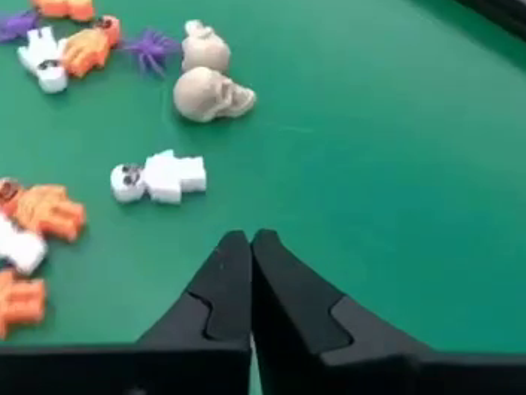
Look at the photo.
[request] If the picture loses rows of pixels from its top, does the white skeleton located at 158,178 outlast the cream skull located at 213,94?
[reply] yes
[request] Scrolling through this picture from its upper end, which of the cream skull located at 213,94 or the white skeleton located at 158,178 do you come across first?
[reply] the cream skull
